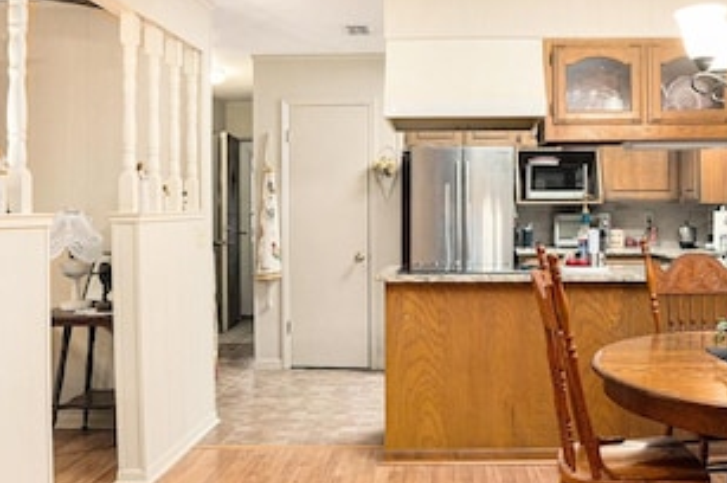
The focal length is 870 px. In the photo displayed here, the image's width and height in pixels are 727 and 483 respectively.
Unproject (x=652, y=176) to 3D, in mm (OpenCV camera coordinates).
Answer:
(2078, -467, 6099)

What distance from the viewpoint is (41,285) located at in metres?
3.15

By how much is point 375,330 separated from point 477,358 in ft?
8.55

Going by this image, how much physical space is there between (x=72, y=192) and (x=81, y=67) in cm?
73

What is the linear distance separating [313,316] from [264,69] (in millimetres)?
2004

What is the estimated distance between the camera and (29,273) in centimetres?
306

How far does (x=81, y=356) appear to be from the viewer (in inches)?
213

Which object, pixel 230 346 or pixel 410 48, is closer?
pixel 410 48

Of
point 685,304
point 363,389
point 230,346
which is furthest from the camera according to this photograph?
point 230,346

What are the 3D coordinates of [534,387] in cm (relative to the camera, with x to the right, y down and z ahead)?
(84, 71, 429)

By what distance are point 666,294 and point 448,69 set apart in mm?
1640

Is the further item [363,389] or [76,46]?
[363,389]

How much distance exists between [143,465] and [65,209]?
5.86ft

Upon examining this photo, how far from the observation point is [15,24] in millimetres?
3218

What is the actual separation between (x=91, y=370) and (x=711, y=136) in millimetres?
3707

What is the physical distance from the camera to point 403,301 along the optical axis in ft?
14.2

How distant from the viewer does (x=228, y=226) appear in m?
8.93

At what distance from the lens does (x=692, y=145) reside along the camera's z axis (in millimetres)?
4740

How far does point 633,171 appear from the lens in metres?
6.12

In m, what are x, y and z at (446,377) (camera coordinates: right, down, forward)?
(0.42, 0.67, 4.35)

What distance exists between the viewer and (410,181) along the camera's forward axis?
20.9 ft

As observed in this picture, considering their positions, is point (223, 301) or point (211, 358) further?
point (223, 301)

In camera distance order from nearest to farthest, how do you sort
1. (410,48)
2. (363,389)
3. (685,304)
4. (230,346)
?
1. (685,304)
2. (410,48)
3. (363,389)
4. (230,346)
